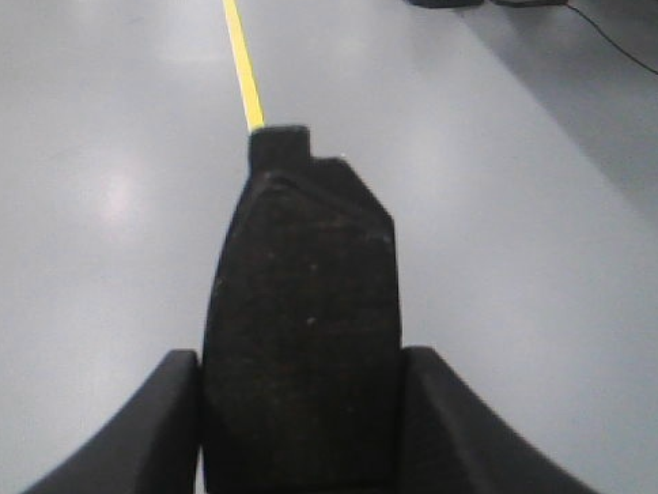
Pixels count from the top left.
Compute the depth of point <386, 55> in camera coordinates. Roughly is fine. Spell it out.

two hundred sixty-four centimetres

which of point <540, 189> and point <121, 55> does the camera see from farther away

point <121, 55>

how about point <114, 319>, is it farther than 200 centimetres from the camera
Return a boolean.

false

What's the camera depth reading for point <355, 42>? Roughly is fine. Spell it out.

two hundred seventy-three centimetres

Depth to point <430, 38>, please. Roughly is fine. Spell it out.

two hundred seventy-seven centimetres

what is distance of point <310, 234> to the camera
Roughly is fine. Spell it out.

thirteen centimetres

